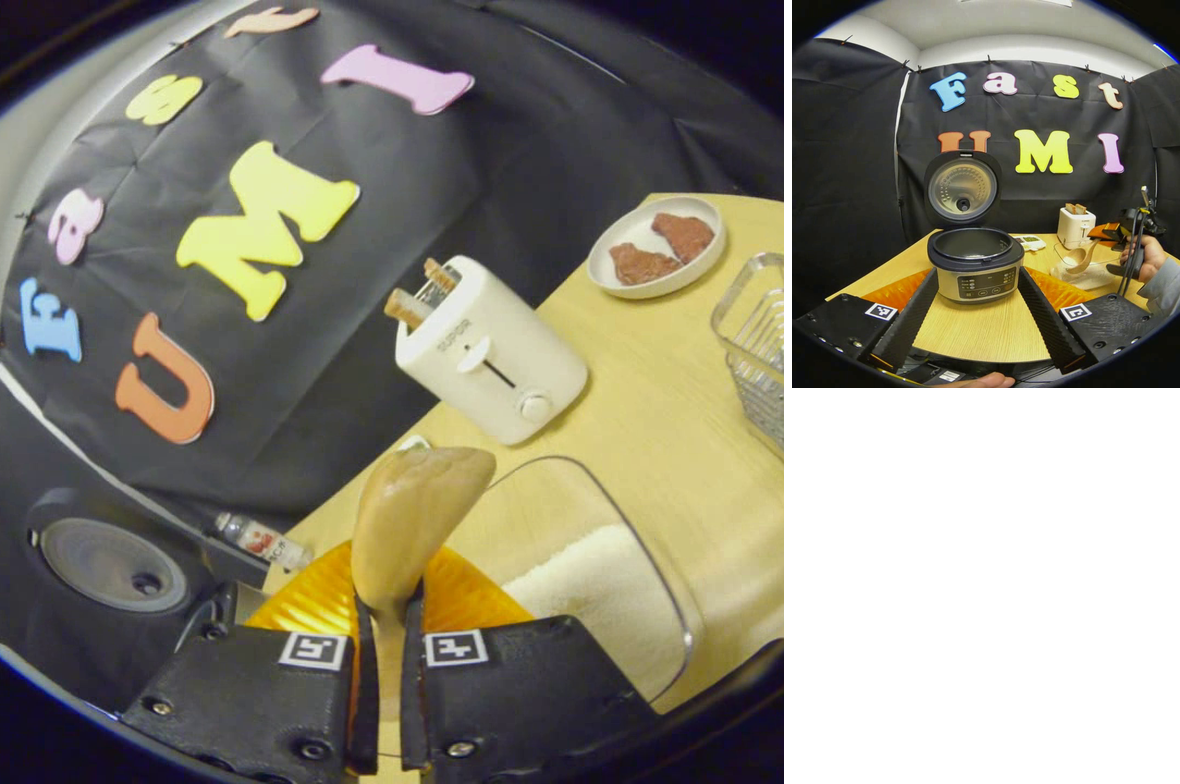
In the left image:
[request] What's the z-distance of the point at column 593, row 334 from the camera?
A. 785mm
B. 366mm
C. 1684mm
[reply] B
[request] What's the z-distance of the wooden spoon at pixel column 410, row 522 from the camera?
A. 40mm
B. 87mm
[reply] B
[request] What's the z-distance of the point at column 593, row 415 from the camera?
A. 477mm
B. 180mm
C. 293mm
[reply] C
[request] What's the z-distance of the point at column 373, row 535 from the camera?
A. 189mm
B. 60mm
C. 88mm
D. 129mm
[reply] C
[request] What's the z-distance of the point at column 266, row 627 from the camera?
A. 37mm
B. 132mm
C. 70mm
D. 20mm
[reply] C
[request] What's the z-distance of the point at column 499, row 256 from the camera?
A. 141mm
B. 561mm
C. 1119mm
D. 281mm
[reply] B
